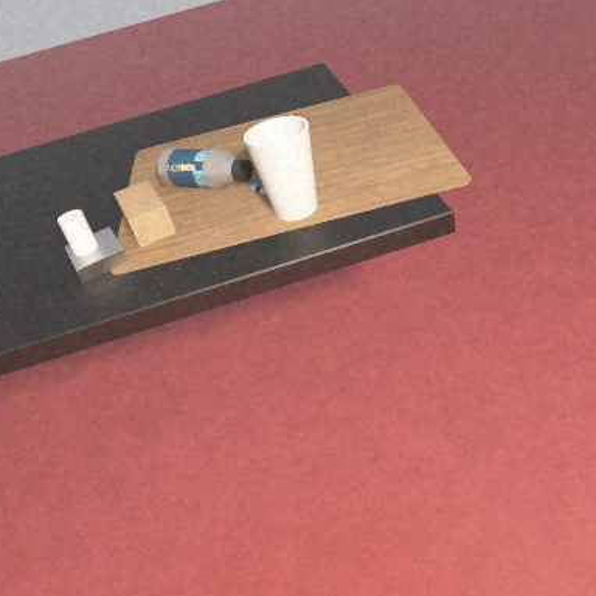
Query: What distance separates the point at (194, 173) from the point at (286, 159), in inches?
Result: 7.2 inches
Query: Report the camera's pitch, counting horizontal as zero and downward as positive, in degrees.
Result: 38°
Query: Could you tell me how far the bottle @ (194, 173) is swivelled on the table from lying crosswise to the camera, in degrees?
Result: 27°
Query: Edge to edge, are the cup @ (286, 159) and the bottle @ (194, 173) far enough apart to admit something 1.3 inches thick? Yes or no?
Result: Yes
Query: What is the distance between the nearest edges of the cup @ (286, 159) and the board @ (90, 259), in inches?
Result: 6.9 inches
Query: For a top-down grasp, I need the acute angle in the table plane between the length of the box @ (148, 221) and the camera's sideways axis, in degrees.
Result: 64°
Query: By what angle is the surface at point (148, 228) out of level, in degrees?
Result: 90°
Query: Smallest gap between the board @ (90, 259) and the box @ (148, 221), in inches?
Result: 0.7 inches
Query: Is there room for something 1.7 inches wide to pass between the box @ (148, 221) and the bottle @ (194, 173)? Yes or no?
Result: No
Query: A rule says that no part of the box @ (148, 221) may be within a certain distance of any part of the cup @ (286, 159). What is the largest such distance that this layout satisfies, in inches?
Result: 4.7 inches
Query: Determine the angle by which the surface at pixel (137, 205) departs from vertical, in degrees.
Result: 90°
